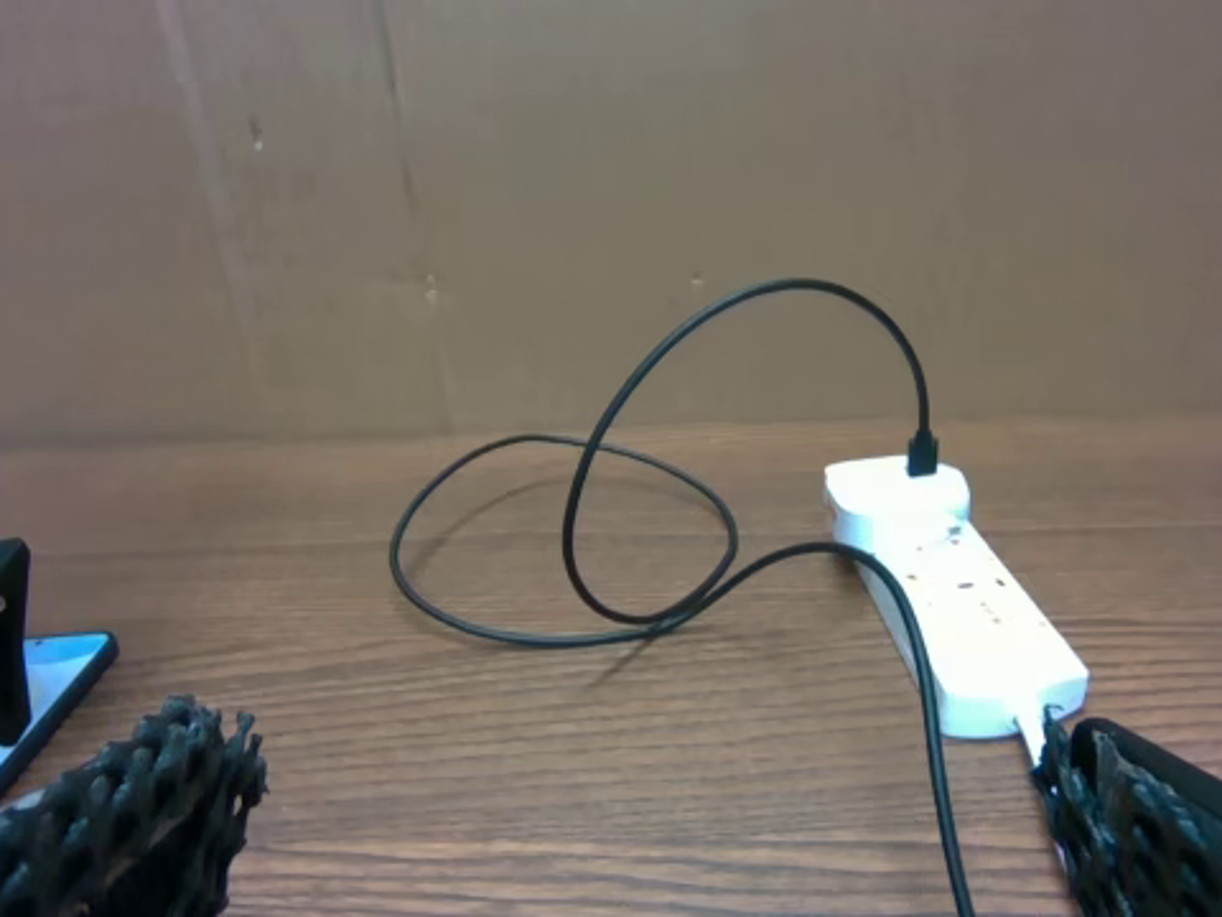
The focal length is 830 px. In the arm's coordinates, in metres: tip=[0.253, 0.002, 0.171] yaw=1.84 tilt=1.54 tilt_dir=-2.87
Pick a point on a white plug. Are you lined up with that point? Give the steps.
White plug: at (1011, 673)
Spot straight below the gripper: below the image
Offset right in the image ≈ 0.132 m
Offset up in the image ≈ 0.188 m
Image right, in the arm's axes = (cos(yaw), sin(yaw)) = (cos(1.84), sin(1.84)) = (-0.266, 0.964)
Image up, in the arm's axes = (-sin(yaw), cos(yaw)) = (-0.964, -0.266)
Move = offset right × image right + offset up × image up = 0.132 × (-0.266, 0.964) + 0.188 × (-0.964, -0.266) = (-0.216, 0.077) m
New position = tip + move = (0.253, 0.002) + (-0.216, 0.077) = (0.037, 0.079) m
Distance to move = √((-0.216)² + 0.077²) = 0.229 m
Lined up (within 0.02 m)? 0.229 ≥ 0.02, so no
